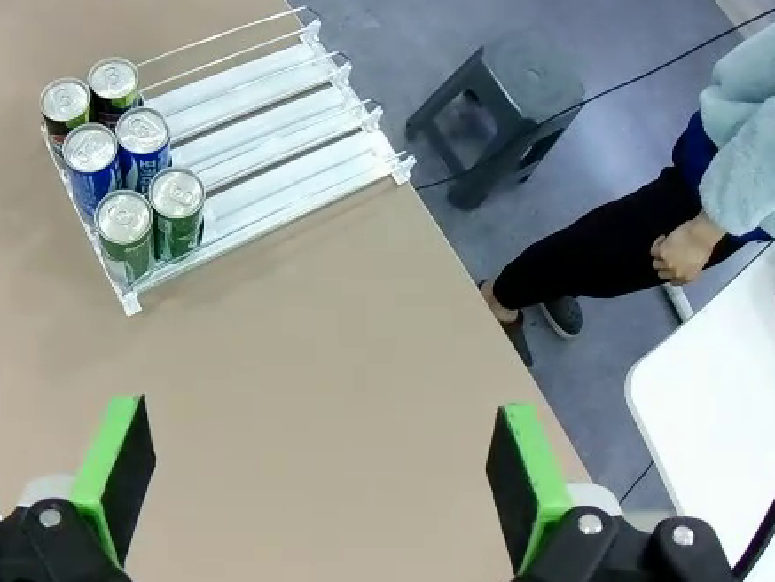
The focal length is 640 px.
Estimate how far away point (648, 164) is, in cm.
207.1
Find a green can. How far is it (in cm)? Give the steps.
Location: (123, 220)
Edges: (99, 238), (152, 235)
Apparent span = √((152 − 99)² + (238 − 235)²) = 53 px
True span ≈ 4.8 cm
Distance from the camera = focal length × true span ÷ apparent span = 640 × 4.8 ÷ 53 = 58.0 cm
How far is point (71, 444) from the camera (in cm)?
59.7
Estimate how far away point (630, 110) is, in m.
2.15
